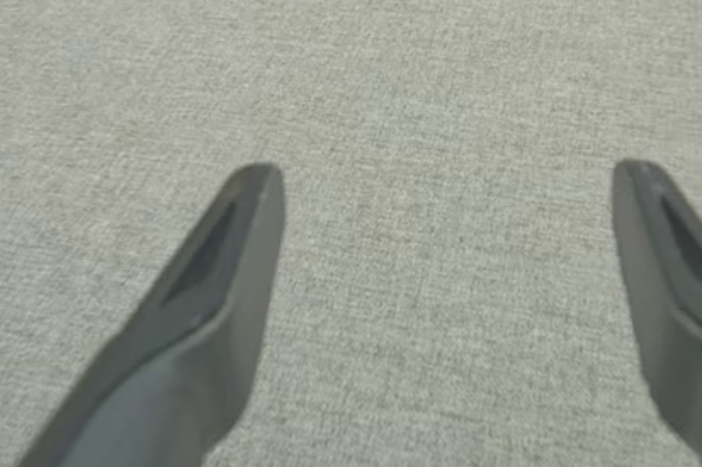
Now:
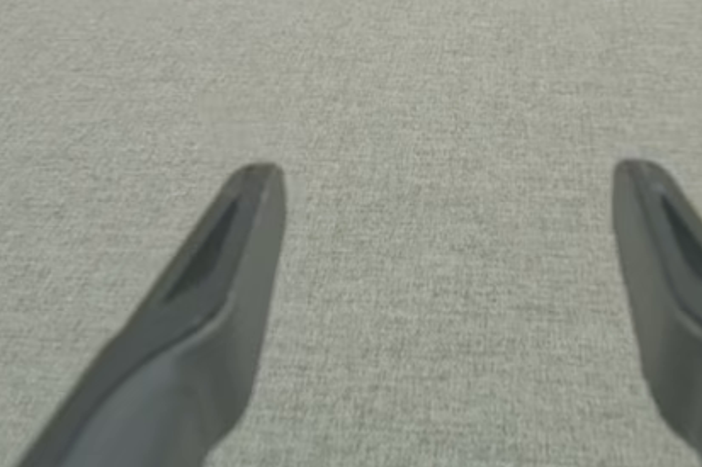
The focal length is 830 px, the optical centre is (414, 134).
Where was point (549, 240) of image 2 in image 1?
[648, 82]
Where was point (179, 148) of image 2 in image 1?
out of view
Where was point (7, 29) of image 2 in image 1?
out of view
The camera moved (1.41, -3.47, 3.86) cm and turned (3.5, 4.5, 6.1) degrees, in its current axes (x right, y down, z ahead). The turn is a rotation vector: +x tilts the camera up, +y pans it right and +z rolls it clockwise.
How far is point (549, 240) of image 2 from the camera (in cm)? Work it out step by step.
Match in image 1: (648, 82)
Lens distortion: small
Without the rotation = (648, 82) rotated by (-3.5, -4.5, -6.1) degrees = (575, 113)
Parallax in y = 113 − 240 = -127 px
Pixels from centre = 113 − 134 = -21 px
Depth = (focal length × move down − pixels from centre × move ahead) ÷ parallax = (830 × (-3.47) − (-21) × 3.86) ÷ (-127) = (-2880.1 − (-81.06)) ÷ (-127) = -2799.04 ÷ (-127) = 22.0 cm
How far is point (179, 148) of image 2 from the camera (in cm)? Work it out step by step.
Match in image 1: out of view, so can't triangulate
Estimated depth ≈ 25.7 cm
